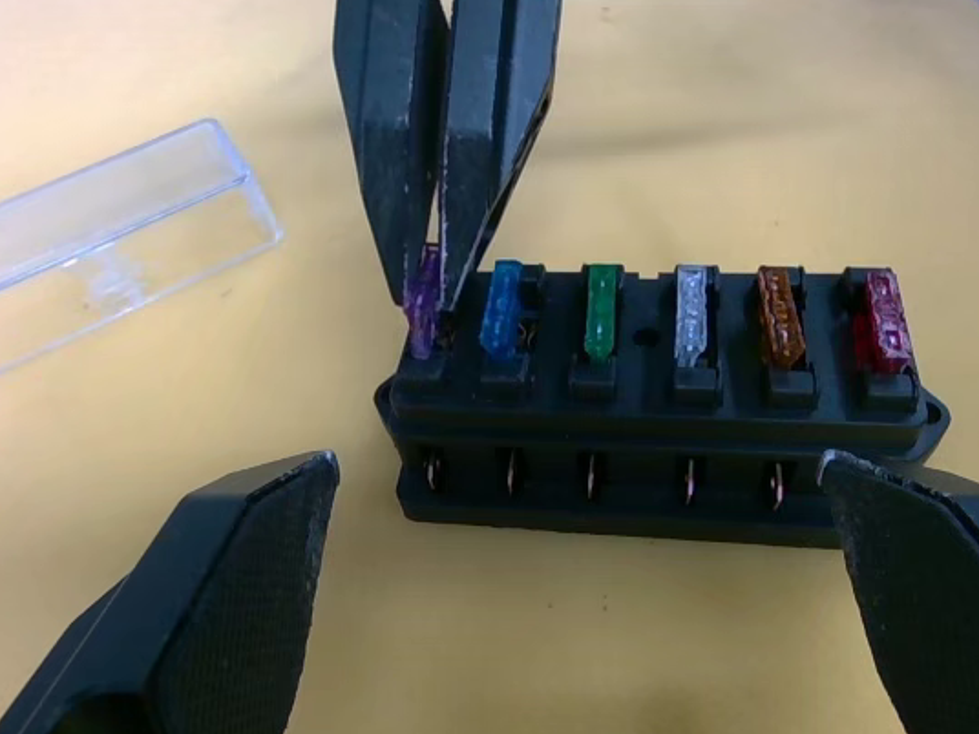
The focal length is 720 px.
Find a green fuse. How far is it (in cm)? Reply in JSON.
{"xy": [601, 272], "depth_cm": 13.2}
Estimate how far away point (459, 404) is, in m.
0.124
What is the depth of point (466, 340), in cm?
13.2
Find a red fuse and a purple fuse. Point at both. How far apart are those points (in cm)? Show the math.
Red fuse: pixel (784, 344), depth ≈ 12.1 cm
Purple fuse: pixel (422, 289), depth ≈ 12.4 cm
Offset across the image ≈ 6.2 cm
Depth offset = 12.4 - 12.1 = 0.3 cm
Distance = sqrt(offset across the image^2 + depth offset^2) = sqrt(6.2^2 + 0.3^2) = 6.2 cm
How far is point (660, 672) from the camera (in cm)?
12.3
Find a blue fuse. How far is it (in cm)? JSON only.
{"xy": [503, 307], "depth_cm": 12.8}
